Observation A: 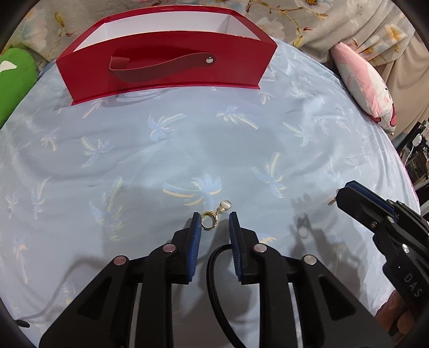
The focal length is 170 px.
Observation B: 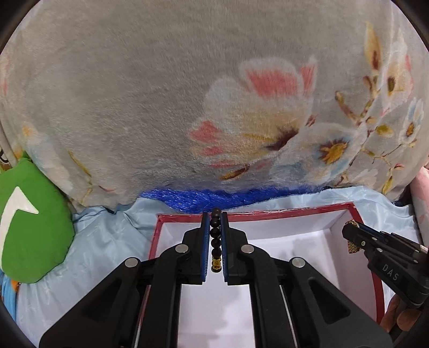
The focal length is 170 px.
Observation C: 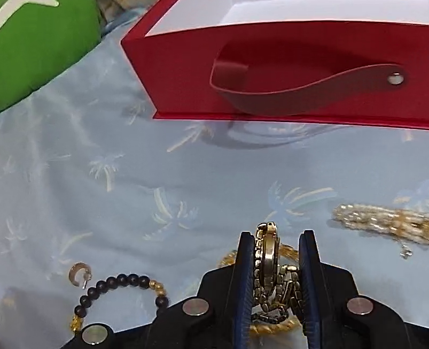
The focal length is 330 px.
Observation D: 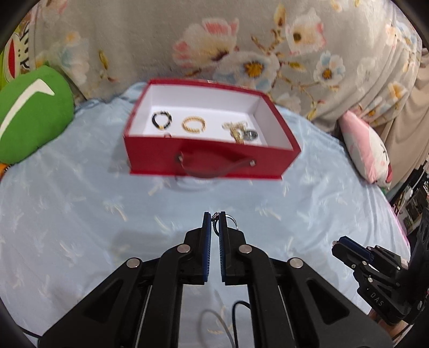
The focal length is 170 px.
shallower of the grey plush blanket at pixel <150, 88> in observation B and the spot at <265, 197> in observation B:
grey plush blanket at pixel <150, 88> in observation B
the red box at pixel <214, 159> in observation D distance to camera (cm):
28
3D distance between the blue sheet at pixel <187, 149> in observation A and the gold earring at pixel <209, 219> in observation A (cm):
7
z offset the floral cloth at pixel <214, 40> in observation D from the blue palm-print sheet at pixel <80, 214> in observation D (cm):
16
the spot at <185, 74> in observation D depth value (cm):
45
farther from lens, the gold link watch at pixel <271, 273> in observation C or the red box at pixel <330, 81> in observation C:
red box
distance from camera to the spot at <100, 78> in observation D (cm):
37
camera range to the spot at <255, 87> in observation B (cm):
17
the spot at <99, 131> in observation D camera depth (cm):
34
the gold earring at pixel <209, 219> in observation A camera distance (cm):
13
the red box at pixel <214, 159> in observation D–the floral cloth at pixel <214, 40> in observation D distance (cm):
36
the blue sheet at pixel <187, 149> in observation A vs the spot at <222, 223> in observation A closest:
spot at <222, 223> in observation A
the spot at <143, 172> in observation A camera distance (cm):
14
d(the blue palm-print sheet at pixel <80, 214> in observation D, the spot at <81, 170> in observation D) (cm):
10
